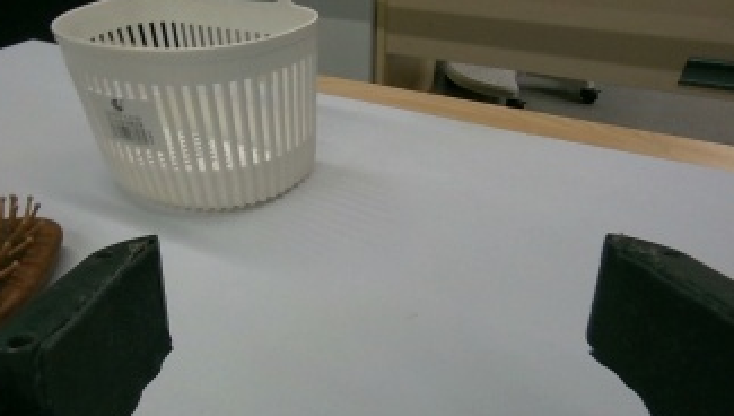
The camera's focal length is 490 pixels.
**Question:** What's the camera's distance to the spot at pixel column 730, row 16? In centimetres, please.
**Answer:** 114.8 cm

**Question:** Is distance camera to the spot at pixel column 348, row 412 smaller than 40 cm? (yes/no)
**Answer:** Yes

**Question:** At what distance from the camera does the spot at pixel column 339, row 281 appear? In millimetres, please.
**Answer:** 247 mm

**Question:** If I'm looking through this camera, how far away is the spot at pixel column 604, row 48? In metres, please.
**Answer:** 1.286 m

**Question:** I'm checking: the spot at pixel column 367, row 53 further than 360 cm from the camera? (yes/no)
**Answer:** No

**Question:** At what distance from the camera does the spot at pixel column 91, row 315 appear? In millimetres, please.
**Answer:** 67 mm

